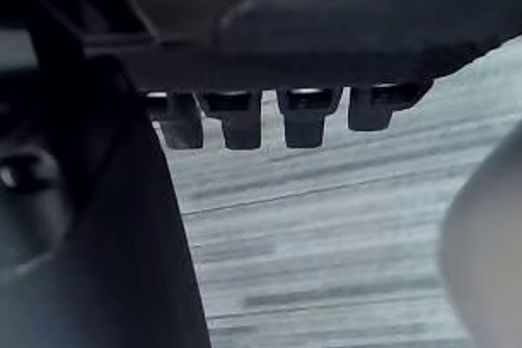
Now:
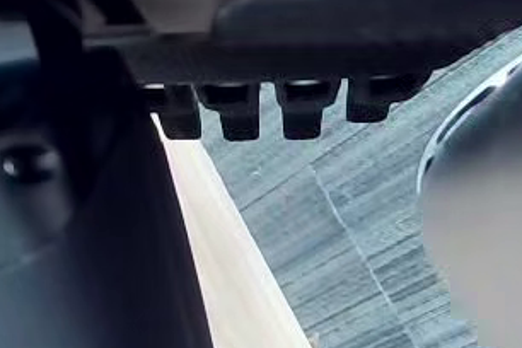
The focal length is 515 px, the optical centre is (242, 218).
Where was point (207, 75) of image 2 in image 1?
on the gripper
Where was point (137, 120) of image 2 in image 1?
on the gripper
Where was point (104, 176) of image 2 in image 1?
on the gripper
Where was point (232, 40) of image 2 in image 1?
on the gripper
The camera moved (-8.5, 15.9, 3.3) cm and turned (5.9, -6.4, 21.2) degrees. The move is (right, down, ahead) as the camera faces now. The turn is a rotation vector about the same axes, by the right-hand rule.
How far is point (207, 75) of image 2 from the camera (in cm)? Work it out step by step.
Same point in image 1: it moves with the camera, so can't triangulate
Depth by eye ≈ 7.5 cm
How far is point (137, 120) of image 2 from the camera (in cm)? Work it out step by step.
Same point in image 1: it moves with the camera, so can't triangulate
Depth by eye ≈ 6.4 cm
